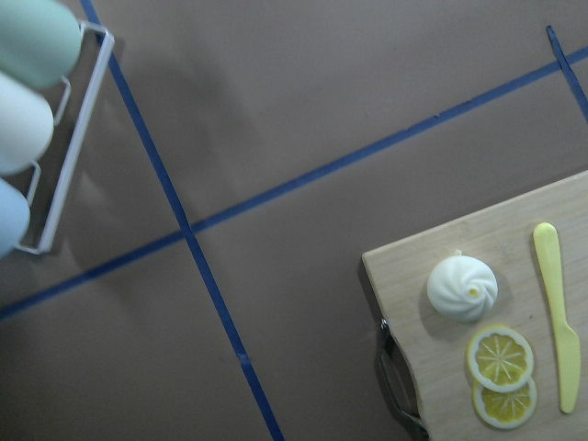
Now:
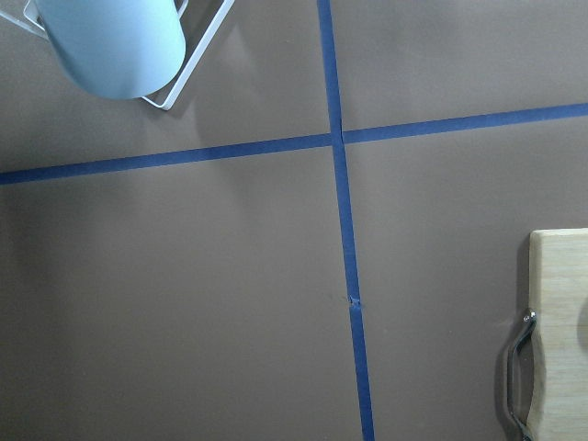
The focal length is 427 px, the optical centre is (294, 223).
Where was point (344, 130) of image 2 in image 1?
[191, 224]
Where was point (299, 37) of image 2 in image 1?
[135, 165]
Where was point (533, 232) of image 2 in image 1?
[362, 256]
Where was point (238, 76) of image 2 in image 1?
[96, 209]
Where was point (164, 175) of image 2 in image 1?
[59, 304]
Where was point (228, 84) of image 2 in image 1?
[90, 217]
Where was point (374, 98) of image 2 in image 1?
[206, 193]
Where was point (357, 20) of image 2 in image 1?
[174, 140]
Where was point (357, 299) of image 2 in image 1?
[244, 355]
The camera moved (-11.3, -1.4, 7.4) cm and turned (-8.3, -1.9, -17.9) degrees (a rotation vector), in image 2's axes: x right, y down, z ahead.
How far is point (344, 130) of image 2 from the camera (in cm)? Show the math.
Same point in image 1: (191, 224)
Lens distortion: small
Without the rotation = (191, 224) rotated by (8.3, 1.9, 17.9) degrees = (219, 133)
Shift in x = 219 - 344 = -125 px
Pixels from centre = 219 - 294 = -75 px
Depth = (focal length · move right - pixels from centre · move ahead) / shift = (427 · (-11.3) - (-75) · 7.4) / (-125) = (-4825.1 - (-555)) / (-125) = -4270.1 / (-125) = 34.2 cm
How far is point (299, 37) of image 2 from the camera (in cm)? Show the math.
Same point in image 1: (135, 165)
Lens distortion: small
Without the rotation = (135, 165) rotated by (8.3, 1.9, 17.9) degrees = (181, 56)
Shift in x = 181 - 299 = -118 px
Pixels from centre = 181 - 294 = -113 px
Depth = (focal length · move right - pixels from centre · move ahead) / shift = (427 · (-11.3) - (-113) · 7.4) / (-118) = (-4825.1 - (-836.2)) / (-118) = -3988.9 / (-118) = 33.8 cm
